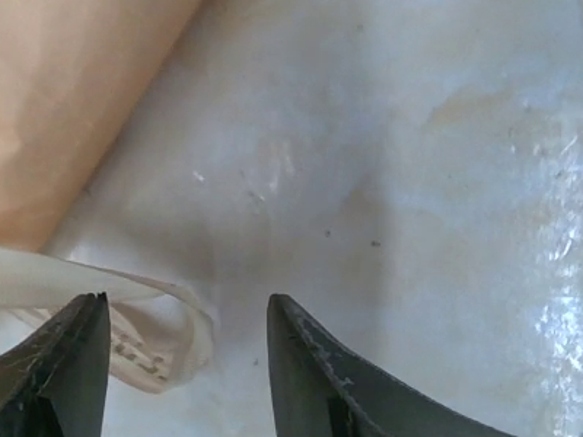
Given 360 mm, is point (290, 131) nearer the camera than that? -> Yes.
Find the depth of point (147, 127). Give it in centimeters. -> 18.0 cm.
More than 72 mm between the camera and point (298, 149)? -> Yes.
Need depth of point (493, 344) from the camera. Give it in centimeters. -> 17.1 cm.
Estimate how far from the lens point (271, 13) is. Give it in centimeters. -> 17.0 cm.
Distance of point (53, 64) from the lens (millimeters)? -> 131 mm.
